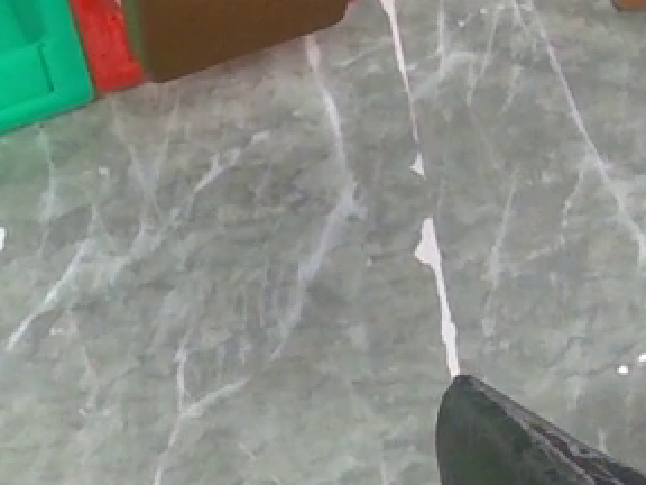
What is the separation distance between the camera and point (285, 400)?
14.65 inches

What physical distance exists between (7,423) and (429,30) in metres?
0.250

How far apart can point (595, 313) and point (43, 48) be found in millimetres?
244

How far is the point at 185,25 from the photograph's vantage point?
31.7 cm

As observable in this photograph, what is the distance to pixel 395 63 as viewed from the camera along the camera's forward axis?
43.6 cm

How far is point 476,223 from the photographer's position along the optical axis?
415 millimetres

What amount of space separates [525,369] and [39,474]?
194mm

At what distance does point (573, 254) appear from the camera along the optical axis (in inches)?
16.46

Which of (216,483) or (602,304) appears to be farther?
(602,304)

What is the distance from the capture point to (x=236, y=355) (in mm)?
375

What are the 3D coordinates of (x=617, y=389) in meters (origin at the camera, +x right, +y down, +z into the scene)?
(0.116, 0.059, 0.400)

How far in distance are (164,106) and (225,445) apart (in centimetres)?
14.5

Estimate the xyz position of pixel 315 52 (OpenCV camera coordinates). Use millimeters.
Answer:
(-5, -83, 431)

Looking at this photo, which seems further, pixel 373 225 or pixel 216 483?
pixel 373 225

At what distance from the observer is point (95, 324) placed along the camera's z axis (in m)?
0.368

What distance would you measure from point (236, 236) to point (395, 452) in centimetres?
10.5

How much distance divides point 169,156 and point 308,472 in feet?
0.460

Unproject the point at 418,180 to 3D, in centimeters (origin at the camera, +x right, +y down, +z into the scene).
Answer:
(3.9, -2.6, 41.7)

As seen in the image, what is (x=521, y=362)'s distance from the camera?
0.396 meters

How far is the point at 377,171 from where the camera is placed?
0.415 m
